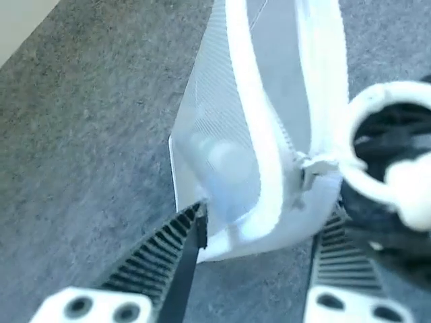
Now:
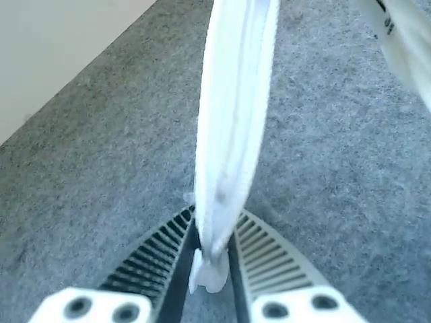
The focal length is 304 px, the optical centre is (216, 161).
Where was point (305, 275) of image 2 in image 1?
on the gripper
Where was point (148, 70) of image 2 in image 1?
[102, 41]
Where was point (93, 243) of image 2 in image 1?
[64, 237]
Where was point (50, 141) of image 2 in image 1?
[1, 127]
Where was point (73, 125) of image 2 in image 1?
[24, 108]
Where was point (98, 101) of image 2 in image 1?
[49, 79]
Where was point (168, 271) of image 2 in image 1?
on the gripper
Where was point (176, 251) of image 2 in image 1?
on the gripper
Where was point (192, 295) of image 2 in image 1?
hidden
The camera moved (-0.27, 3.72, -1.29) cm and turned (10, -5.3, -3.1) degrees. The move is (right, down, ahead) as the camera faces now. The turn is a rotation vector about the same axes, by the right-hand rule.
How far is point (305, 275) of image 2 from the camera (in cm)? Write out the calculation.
Match in image 1: it moves with the camera, so can't triangulate
Estimated depth ≈ 8.4 cm
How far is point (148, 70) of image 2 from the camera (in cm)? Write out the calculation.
Match in image 1: (102, 41)
Lens distortion: small
Corrected for the turn = (102, 41) rotated by (-10, 5.3, 3.1) degrees = (143, 97)
Shift in y = 97 - 70 = 27 px
Pixels from centre = 97 - 161 = -64 px
Depth = (focal length · move down - pixels from centre · move ahead) / shift = (304 · 3.72 - (-64) · (-1.29)) / 27 = (1130.88 - 82.56) / 27 = 1048.32 / 27 = 38.8 cm
